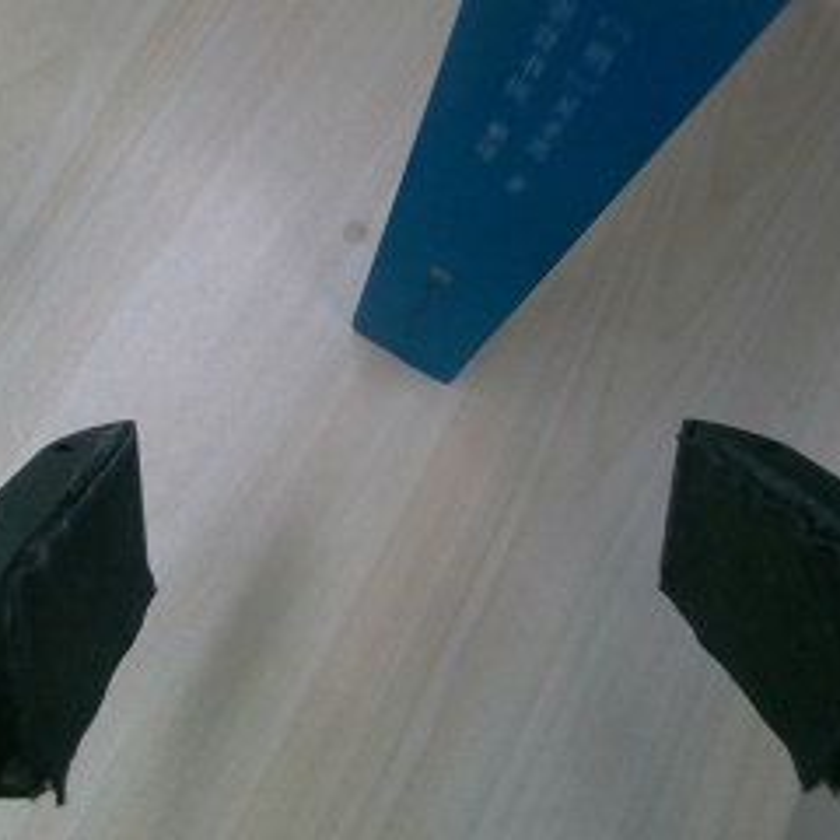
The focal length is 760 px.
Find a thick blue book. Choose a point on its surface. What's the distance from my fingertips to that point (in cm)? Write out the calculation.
Where the fingertips would meet: pixel (394, 470), depth ≈ 11.4 cm
Thick blue book: pixel (572, 78), depth ≈ 8.3 cm
Forward = object depth − fingertip depth = 8.3 − 11.4 = -3.1 cm
Right of the fingertips ≈ 1.7 cm
Down from the fingertips ≈ -4.5 cm
Straight-line distance = √(forward² + right² + down²) = √((-3.1)² + 1.7² + (-4.5)²) = 5.7 cm
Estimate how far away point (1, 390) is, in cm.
17.4
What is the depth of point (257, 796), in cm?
16.0
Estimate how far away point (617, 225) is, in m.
0.20
